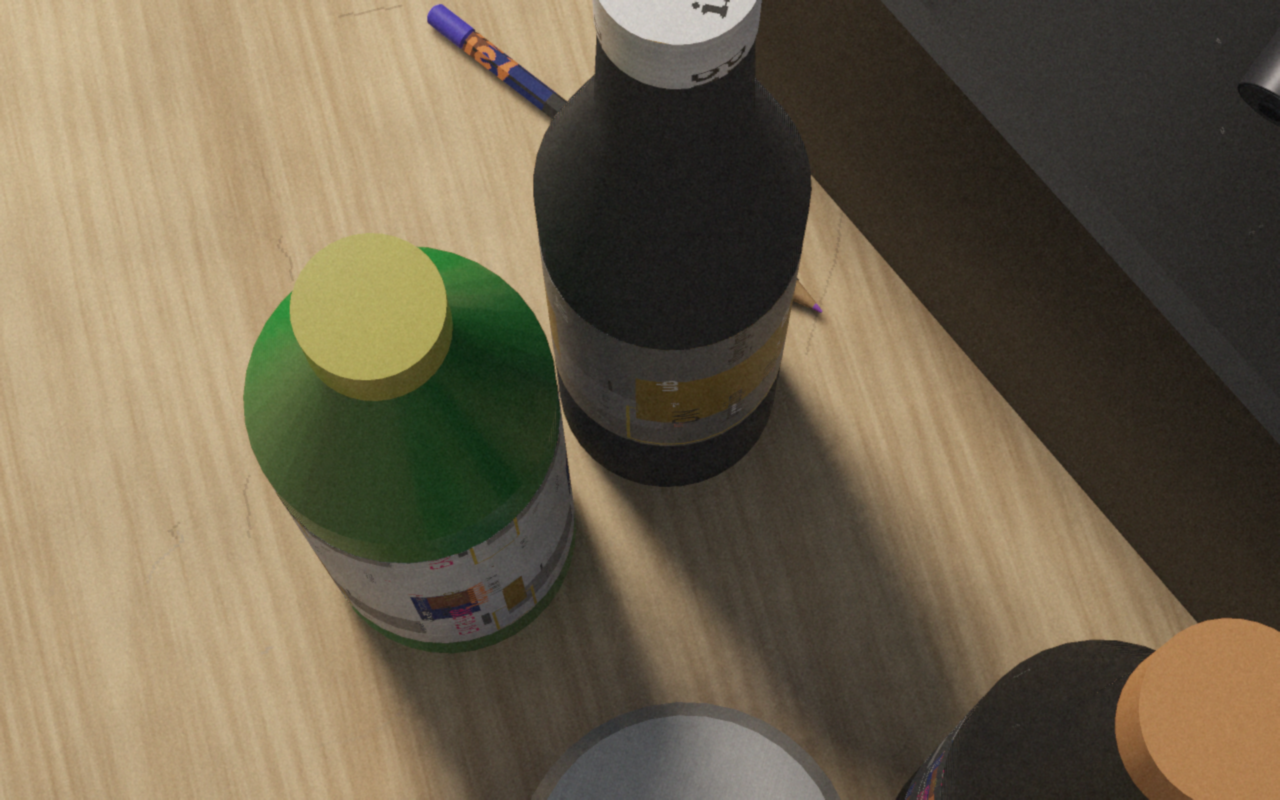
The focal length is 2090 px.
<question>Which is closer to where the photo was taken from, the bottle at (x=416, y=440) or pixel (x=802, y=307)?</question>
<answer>the bottle at (x=416, y=440)</answer>
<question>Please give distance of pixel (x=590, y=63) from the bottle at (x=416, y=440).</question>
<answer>approximately 8.6 inches</answer>
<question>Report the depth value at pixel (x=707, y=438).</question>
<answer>approximately 21.0 inches</answer>
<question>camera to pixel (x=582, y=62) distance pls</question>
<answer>approximately 24.0 inches</answer>
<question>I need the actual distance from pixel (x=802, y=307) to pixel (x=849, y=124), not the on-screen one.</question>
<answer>approximately 2.4 inches</answer>
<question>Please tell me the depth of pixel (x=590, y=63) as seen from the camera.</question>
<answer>approximately 24.0 inches</answer>
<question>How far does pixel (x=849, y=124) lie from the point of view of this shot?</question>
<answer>approximately 21.6 inches</answer>
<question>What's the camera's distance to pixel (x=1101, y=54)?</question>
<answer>approximately 23.9 inches</answer>
